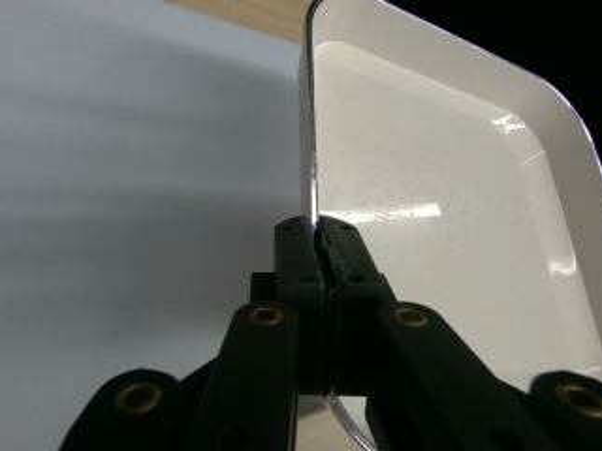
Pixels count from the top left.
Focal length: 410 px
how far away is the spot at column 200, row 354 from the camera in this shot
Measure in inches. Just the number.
7.1
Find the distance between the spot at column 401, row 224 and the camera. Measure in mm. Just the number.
162
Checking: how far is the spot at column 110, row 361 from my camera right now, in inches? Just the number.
6.2
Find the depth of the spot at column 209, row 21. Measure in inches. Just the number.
9.8
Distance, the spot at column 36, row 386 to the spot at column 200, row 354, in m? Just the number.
0.064
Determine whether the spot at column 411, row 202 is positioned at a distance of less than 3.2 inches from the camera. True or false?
False
